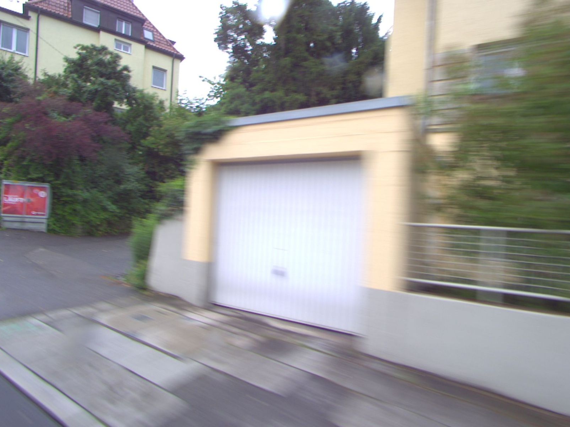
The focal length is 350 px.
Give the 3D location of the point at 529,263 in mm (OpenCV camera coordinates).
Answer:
(2356, 460, 3372)

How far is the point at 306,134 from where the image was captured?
4270 millimetres

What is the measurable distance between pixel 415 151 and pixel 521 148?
98 cm

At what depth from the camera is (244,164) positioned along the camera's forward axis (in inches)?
196

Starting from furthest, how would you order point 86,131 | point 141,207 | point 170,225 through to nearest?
point 141,207, point 86,131, point 170,225

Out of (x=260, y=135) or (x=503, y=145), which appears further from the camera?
(x=260, y=135)

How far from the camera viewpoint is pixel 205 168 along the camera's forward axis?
511 centimetres

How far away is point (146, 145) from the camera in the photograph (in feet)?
50.1

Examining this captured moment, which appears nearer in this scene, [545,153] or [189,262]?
[545,153]

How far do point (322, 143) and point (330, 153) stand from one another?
0.50 ft

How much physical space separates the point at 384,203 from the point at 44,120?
1012 centimetres

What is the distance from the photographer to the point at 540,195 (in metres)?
3.21

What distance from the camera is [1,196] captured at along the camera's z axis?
1023cm

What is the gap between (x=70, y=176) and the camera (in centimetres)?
1180

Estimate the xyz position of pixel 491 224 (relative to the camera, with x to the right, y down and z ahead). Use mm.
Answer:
(2158, 110, 3673)

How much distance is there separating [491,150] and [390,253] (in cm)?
143

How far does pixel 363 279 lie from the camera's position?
405 centimetres

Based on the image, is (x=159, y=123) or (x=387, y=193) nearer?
(x=387, y=193)

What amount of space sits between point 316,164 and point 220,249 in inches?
75.2

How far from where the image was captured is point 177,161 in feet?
54.3

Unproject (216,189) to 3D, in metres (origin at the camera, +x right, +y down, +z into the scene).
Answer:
(-1.01, -0.34, 5.21)

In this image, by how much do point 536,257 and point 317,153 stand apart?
2.42 meters

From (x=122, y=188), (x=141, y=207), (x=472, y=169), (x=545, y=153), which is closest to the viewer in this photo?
(x=545, y=153)
